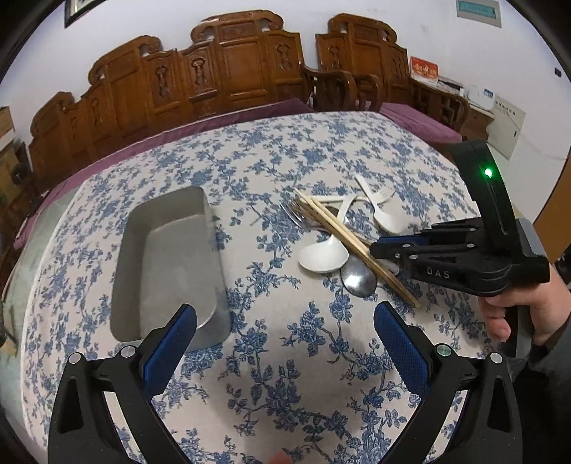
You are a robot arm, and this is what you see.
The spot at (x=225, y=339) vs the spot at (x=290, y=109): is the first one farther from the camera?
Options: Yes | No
No
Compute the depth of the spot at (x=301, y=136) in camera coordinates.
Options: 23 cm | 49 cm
49 cm
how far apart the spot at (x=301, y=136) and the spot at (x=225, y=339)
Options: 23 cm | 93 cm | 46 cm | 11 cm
46 cm
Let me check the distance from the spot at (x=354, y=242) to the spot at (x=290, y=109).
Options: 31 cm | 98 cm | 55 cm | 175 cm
98 cm
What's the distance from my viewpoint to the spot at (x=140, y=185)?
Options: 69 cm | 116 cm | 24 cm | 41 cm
41 cm
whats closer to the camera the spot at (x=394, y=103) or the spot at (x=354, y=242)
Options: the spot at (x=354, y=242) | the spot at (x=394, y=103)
the spot at (x=354, y=242)
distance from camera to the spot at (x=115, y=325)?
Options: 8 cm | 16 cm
16 cm
